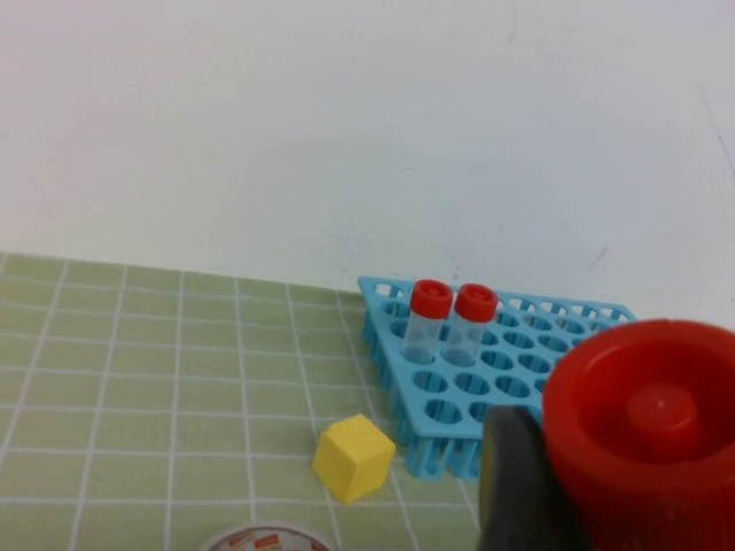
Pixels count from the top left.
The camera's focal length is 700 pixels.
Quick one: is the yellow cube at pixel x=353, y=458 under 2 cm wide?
No
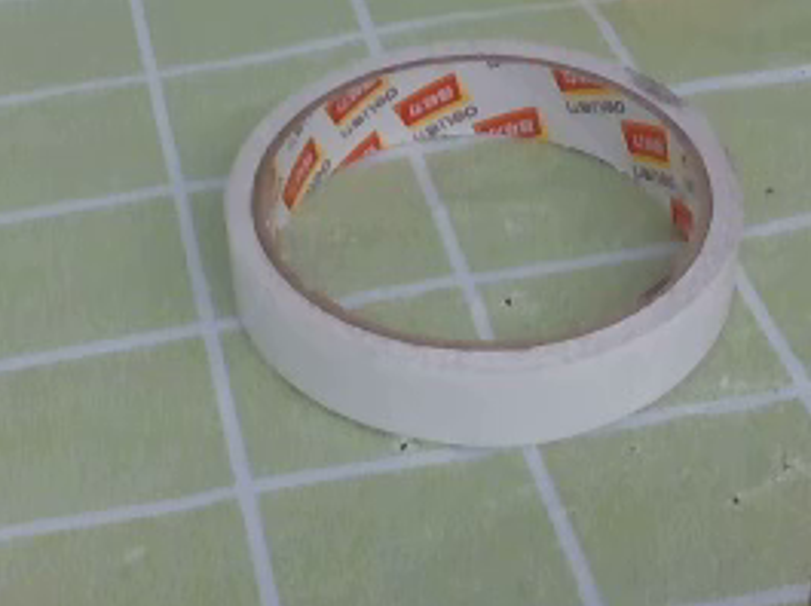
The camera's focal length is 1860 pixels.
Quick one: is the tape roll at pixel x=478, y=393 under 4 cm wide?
No
